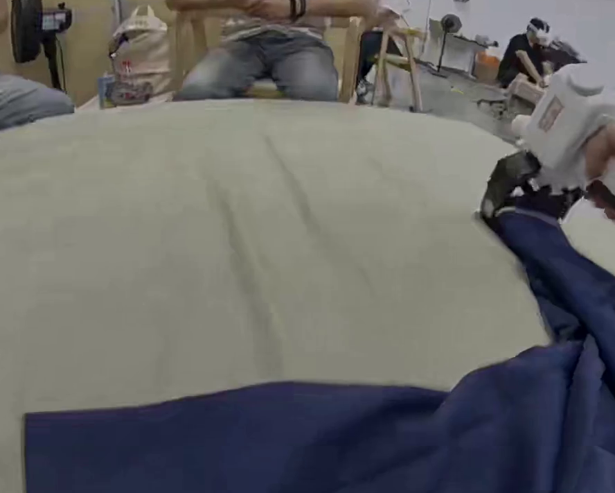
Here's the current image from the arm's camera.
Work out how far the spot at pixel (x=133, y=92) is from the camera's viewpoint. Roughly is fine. About 53 in.
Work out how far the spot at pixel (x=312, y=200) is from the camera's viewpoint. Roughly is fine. About 16 in.
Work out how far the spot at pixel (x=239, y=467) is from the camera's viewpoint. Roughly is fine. About 6 in.
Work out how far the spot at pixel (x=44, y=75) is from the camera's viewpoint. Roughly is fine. About 52 in.
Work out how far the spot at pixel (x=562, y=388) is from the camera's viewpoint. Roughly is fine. About 8 in.
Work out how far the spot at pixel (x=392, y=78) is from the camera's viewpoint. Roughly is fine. About 133 in.
